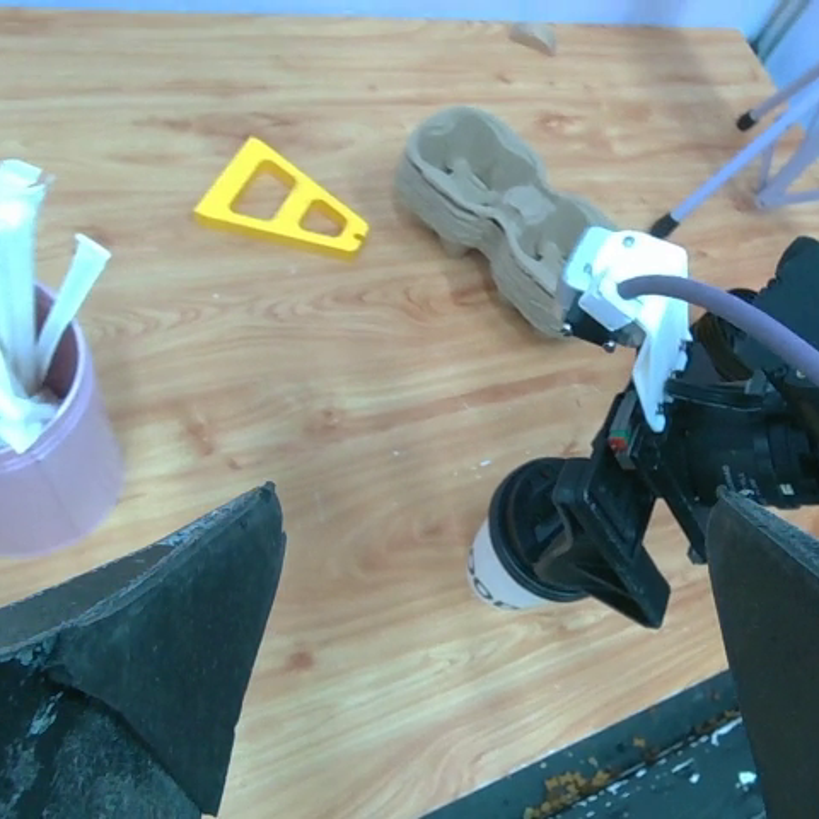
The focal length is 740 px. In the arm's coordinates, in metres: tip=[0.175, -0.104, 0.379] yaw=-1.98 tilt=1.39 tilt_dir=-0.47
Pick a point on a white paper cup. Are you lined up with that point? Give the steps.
White paper cup: at (499, 582)
Going straight down, the gripper lands at: (315, 707)
Offset right in the picture: about 0.096 m
Offset up in the picture: about 0.069 m
Picture right, in the arm's axes = (cos(yaw), sin(yaw)) = (cos(-1.98), sin(-1.98)) = (-0.398, -0.917)
Picture up, in the arm's axes = (-sin(yaw), cos(yaw)) = (0.917, -0.398)
Move = offset right * picture right + offset up * picture up = 0.096 * (-0.398, -0.917) + 0.069 * (0.917, -0.398) = (0.025, -0.115) m
Target = tip + move = (0.175, -0.104) + (0.025, -0.115) = (0.200, -0.219) m
Distance to move = sqrt(0.025^2 + (-0.115)^2) = 0.118 m
Lined up (within 0.02 m)? 0.118 >= 0.02, so no
